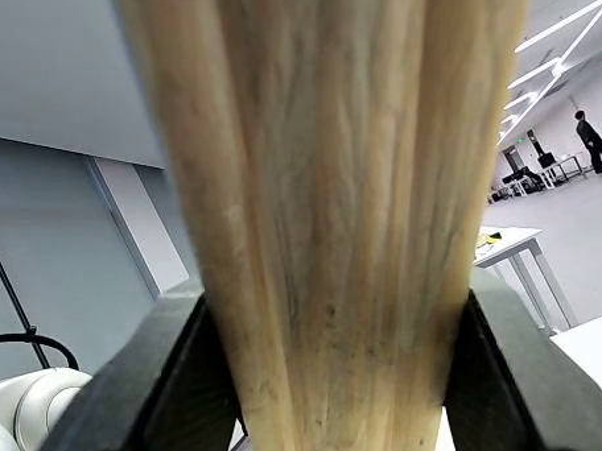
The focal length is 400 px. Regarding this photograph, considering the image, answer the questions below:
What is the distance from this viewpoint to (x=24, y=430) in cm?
27.6

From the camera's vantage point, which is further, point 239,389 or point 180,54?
point 239,389

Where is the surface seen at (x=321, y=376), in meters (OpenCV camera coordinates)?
(0.004, 0.028, 0.072)

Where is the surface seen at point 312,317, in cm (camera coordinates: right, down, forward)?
(0.2, 1.5, 6.6)

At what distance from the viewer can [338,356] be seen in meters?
0.069

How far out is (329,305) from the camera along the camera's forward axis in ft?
0.212

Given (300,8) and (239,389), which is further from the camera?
(239,389)

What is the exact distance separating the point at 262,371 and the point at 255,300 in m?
0.016

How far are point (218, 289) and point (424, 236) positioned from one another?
33 mm

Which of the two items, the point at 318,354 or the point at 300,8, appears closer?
the point at 300,8

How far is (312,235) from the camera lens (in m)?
0.060

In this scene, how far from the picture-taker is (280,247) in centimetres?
6.1

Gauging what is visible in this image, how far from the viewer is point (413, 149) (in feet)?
0.183

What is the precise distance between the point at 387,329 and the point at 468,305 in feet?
0.048

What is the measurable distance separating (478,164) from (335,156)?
20mm

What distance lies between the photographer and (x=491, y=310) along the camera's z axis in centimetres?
6.5

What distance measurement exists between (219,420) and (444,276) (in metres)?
0.049

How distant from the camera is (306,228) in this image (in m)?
0.060

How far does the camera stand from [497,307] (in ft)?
0.215

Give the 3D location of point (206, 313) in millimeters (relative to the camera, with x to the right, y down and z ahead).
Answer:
(-16, 15, 69)
